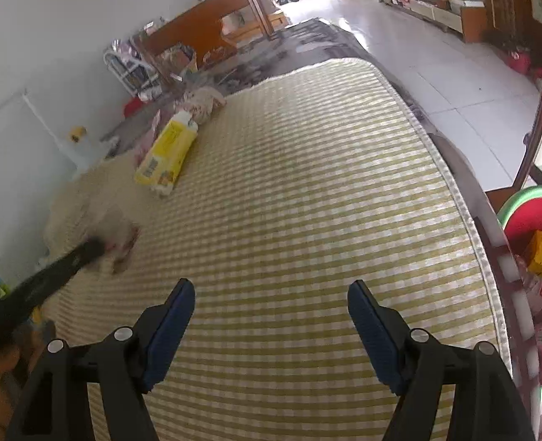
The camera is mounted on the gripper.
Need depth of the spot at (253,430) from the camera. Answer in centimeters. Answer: 13.5 cm.
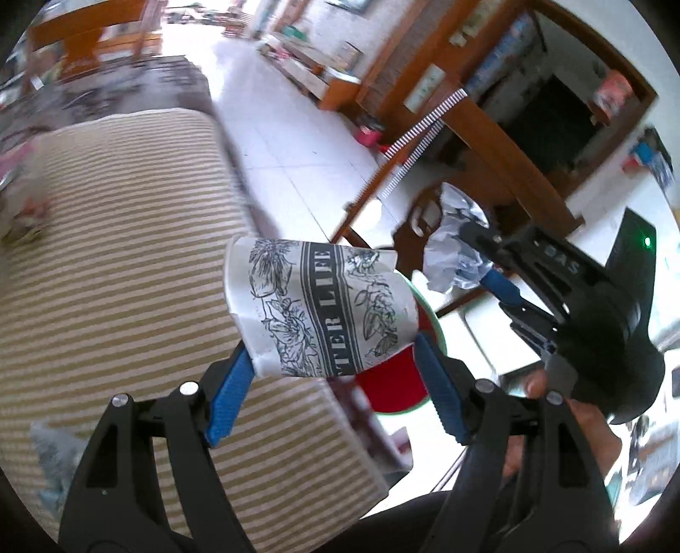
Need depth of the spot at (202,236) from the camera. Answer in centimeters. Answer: 21.3 cm.
